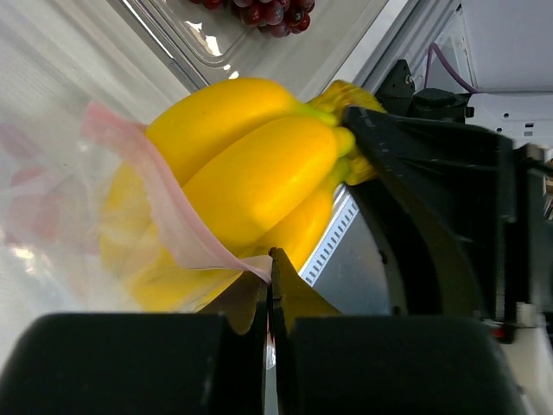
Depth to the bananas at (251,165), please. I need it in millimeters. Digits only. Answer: 140
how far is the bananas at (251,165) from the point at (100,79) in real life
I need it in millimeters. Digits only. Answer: 225
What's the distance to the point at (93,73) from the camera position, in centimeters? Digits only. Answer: 28.3
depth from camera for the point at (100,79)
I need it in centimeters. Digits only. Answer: 28.7
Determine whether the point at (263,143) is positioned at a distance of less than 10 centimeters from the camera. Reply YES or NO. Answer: NO.
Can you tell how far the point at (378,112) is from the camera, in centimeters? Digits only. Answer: 18.3
